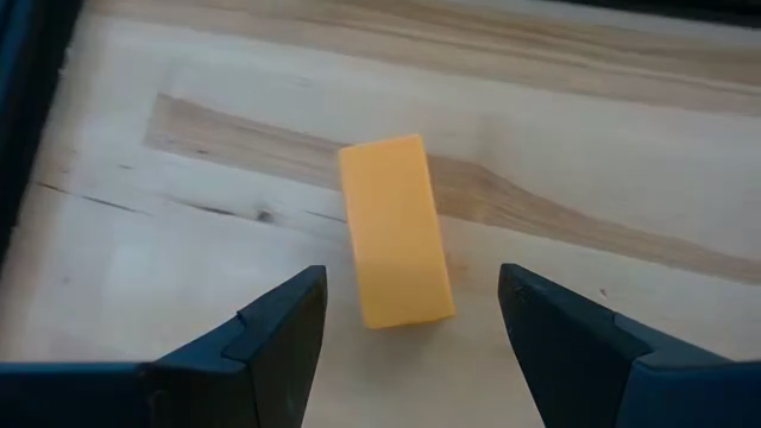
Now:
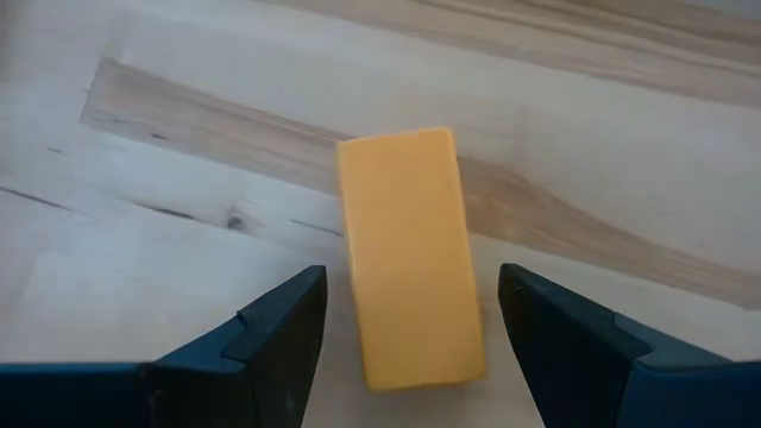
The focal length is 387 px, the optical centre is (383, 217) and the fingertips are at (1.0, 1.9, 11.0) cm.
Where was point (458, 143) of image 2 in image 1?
[431, 147]
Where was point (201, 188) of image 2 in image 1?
[237, 191]
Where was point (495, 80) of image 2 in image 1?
[465, 95]
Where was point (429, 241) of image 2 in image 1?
[408, 223]
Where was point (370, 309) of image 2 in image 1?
[366, 273]
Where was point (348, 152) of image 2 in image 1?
[346, 158]
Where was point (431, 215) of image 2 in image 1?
[409, 203]
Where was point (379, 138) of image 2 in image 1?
[369, 147]
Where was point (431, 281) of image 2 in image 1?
[410, 252]
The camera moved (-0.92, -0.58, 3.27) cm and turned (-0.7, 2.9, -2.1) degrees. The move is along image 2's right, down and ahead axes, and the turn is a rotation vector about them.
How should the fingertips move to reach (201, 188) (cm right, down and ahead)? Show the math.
Match in image 1: (237, 191)
Lens distortion: small
Without the rotation = (237, 191) rotated by (0.7, -2.9, 2.1) degrees = (215, 180)
Disparity in x = 215 - 201 = 14 px
Pixels from centre = 215 - 383 = -168 px
Depth = (focal length * move right - pixels from centre * move ahead) / disparity = (387 * (-0.92) - (-168) * 3.27) / 14 = (-356.04 - (-549.36)) / 14 = 193.32 / 14 = 13.8 cm
Right of the camera = (x - centre x) * depth / focal length = (201 - 383) * 13.8 / 387 = -6.5 cm
Down from the camera = (y - centre y) * depth / focal length = (188 - 217) * 13.8 / 387 = -1.0 cm
From the fingertips = (right, down, depth) - fingertips = (-6.5, -1.0, 13.8) - (1.0, 1.9, 11.0) = (-7.5, -2.9, 2.8) cm
Is that point where the fingertips would close? no
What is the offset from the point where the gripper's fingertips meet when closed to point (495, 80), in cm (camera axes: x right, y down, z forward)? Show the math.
Match in image 1: (465, 95)
Lens distortion: small
Without the rotation = (465, 95) rotated by (0.7, -2.9, 2.1) degrees = (449, 94)
Disparity in x = 449 - 495 = -46 px
Pixels from centre = 449 - 383 = 66 px
Depth = (focal length * move right - pixels from centre * move ahead) / disparity = (387 * (-0.92) - 66 * 3.27) / (-46) = (-356.04 - 215.82) / (-46) = -571.86 / (-46) = 12.4 cm
Right of the camera = (x - centre x) * depth / focal length = (495 - 383) * 12.4 / 387 = 3.6 cm
Down from the camera = (y - centre y) * depth / focal length = (80 - 217) * 12.4 / 387 = -4.4 cm
From the fingertips = (right, down, depth) - fingertips = (3.6, -4.4, 12.4) - (1.0, 1.9, 11.0) = (2.6, -6.3, 1.4) cm
Is that point where the fingertips would close? no
